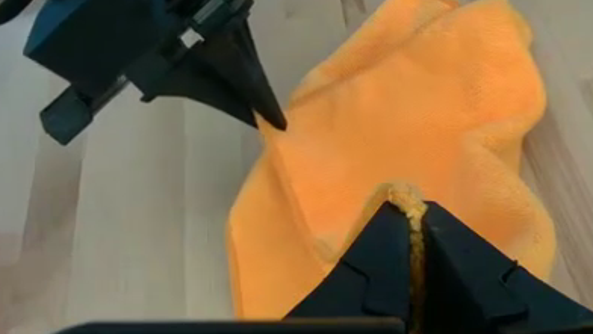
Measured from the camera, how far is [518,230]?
0.839ft

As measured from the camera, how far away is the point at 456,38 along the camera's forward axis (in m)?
0.310

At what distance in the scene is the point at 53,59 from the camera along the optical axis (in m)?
0.220

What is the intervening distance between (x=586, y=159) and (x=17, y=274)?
0.410m

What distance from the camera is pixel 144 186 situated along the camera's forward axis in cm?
39.1

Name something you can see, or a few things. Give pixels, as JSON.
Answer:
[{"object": "orange towel", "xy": [403, 191]}]

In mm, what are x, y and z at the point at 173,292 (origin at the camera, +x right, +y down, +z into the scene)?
(-80, 83, 344)

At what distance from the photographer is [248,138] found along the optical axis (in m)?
0.374

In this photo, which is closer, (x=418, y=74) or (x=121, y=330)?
(x=121, y=330)

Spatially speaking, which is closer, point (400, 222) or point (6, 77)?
point (400, 222)

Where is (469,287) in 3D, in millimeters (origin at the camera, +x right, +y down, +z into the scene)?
(24, 17, 65)

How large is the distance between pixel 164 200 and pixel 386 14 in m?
0.213

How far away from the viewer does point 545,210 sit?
26.1 centimetres

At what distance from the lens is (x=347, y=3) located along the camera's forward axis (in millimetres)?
391

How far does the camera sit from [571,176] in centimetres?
27.3

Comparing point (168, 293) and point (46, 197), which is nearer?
point (168, 293)

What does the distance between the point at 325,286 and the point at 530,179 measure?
10.01 inches

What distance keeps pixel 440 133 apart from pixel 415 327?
22.9cm
